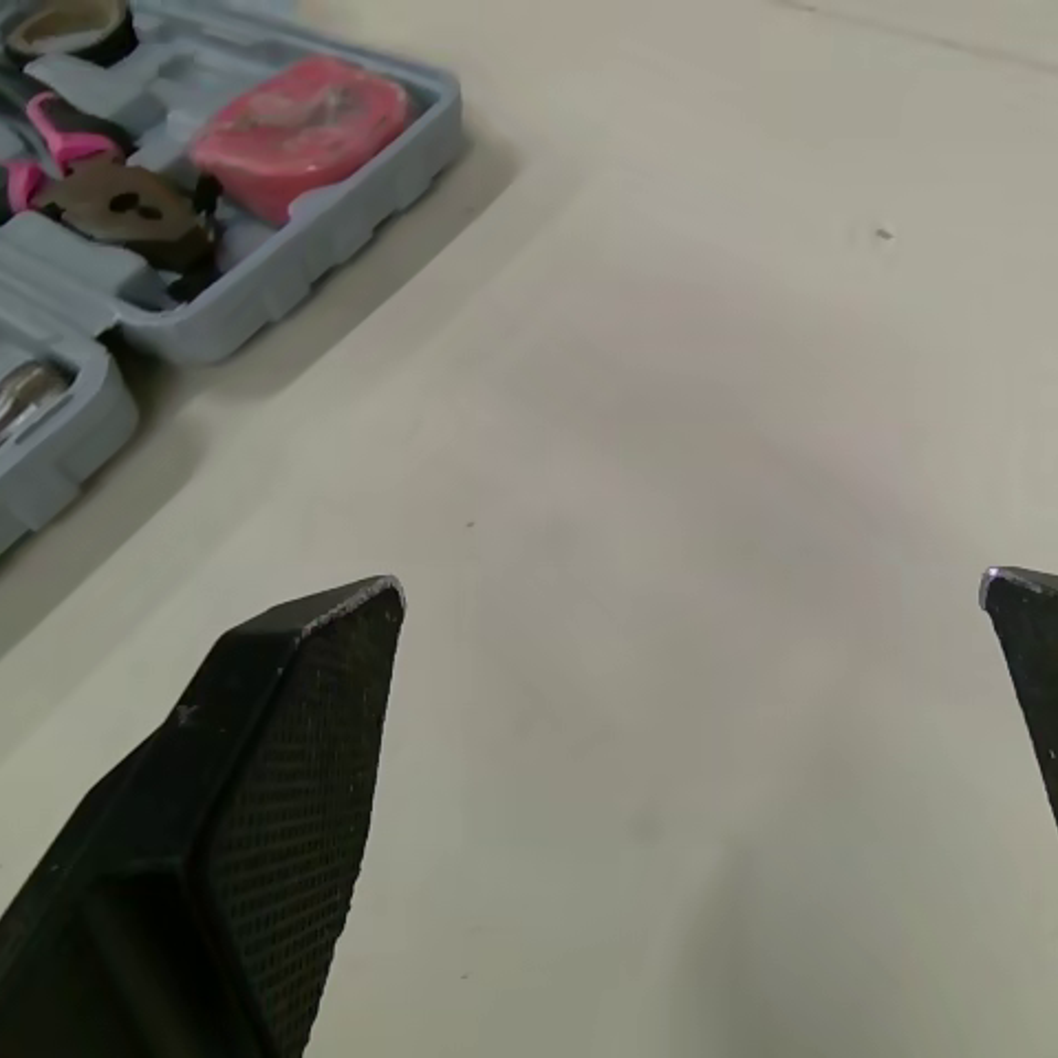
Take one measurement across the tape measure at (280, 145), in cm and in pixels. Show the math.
Actual size ≈ 5.6 cm
Opposite edges: (221, 187), (380, 76)
Apparent size = √((380 - 221)² + (187 - 76)²) = 194 px
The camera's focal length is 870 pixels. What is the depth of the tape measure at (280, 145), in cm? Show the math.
Distance = focal length · actual size / apparent size = 870 · 5.6 / 194 = 25.1 cm
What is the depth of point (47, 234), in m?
0.231
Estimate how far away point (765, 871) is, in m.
0.139
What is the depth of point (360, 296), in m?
0.226
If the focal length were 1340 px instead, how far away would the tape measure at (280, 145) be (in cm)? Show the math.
Distance = focal length · actual size / apparent size = 1340 · 5.6 / 194 = 38.7 cm
